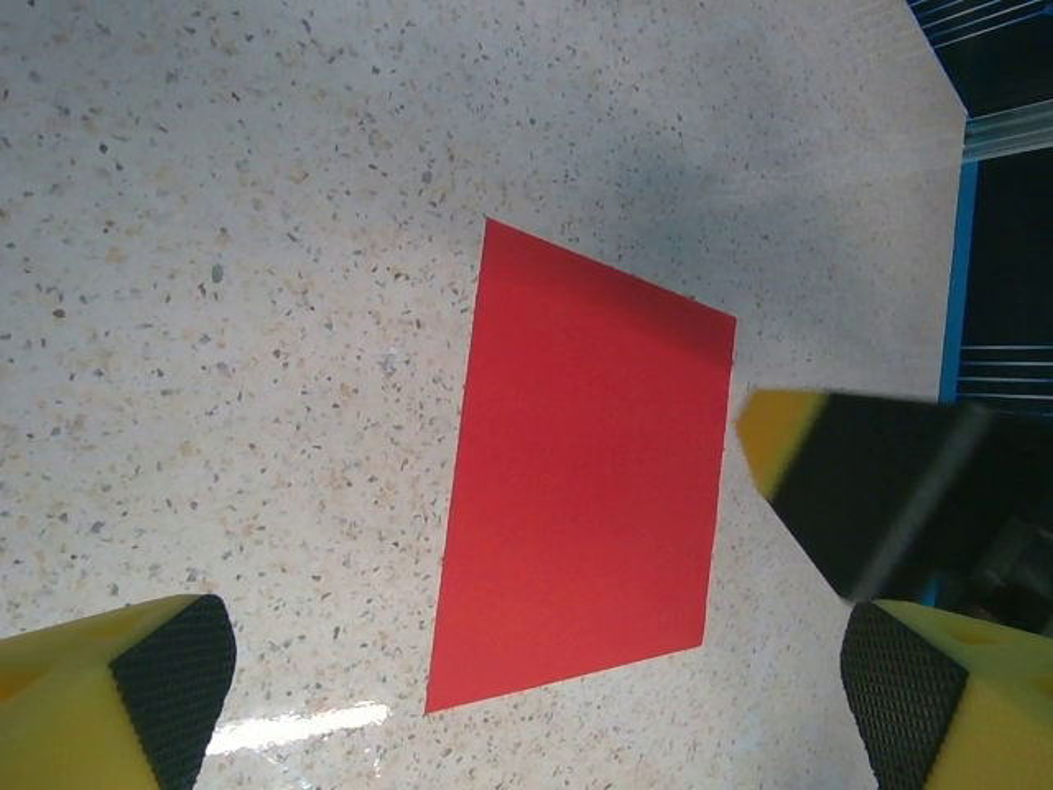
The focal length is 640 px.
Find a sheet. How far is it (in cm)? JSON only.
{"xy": [583, 494], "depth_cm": 30.2}
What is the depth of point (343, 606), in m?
0.222
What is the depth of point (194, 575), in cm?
18.9
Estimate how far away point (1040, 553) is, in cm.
15.9
